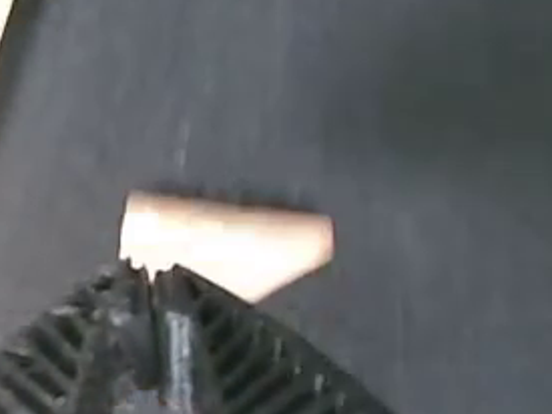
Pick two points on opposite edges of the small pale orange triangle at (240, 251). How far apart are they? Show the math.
Physical size ≈ 3.6 cm
Endpoints: (121, 237), (329, 262)
Size in the image = sqrt((329 - 121)^2 + (262 - 237)^2) = 209 px
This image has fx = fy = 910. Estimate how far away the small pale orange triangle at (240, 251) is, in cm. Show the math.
Distance = focal length * physical size / size in the image = 910 * 3.6 / 209 = 15.7 cm
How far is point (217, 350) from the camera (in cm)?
10.8
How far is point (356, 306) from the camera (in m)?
0.161
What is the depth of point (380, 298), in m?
0.159
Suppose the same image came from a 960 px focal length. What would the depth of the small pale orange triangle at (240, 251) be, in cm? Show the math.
Distance = focal length * physical size / size in the image = 960 * 3.6 / 209 = 16.5 cm
